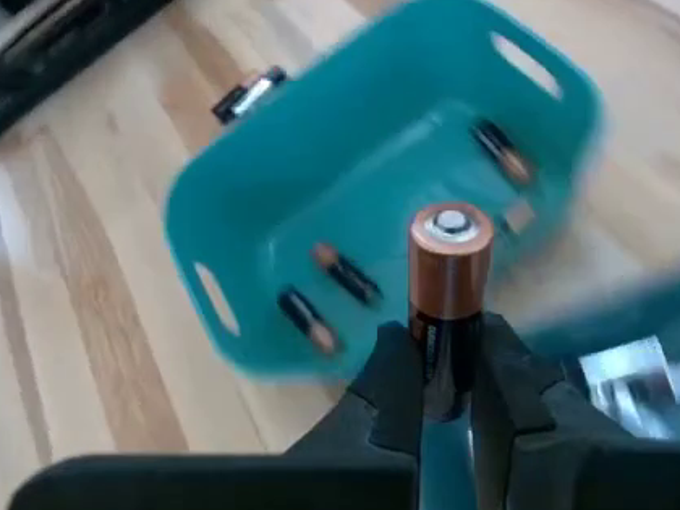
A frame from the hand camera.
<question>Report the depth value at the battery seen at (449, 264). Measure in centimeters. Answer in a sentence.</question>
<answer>The image puts the battery seen at (449, 264) at a depth of 8.5 cm.</answer>
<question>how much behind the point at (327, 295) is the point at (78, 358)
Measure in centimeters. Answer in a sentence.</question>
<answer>The front-to-back separation from the point at (327, 295) back to the point at (78, 358) is 6.1 cm.</answer>
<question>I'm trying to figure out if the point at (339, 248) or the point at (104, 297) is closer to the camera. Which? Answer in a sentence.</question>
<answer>Measured from the camera, the closer of the point at (339, 248) and the point at (104, 297) is the point at (339, 248).</answer>
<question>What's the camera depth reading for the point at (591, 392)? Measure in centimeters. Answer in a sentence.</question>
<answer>The estimated depth of the point at (591, 392) from the camera is 22.7 cm.</answer>
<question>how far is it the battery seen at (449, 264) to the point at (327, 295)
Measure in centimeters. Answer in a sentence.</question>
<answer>Taking depth into account, the battery seen at (449, 264) and the point at (327, 295) are 23.3 cm apart.</answer>
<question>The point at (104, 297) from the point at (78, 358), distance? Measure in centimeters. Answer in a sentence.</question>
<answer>The point at (104, 297) and the point at (78, 358) sit about 4.6 cm from each other.</answer>
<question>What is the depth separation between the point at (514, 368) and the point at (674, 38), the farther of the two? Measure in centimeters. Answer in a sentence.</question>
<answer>The difference in camera distance, the point at (674, 38) minus the point at (514, 368), is 22.2 cm.</answer>
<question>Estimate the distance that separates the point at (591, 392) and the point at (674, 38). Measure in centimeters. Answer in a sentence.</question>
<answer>Measured point to point, the point at (591, 392) and the point at (674, 38) are 22.4 cm apart.</answer>
